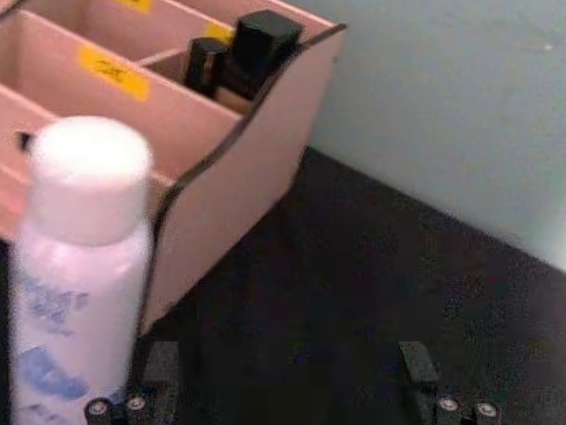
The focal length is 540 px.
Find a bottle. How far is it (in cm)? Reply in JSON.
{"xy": [81, 248], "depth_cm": 16.2}
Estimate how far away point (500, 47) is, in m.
0.408
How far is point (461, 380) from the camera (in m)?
0.323
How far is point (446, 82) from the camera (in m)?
0.437
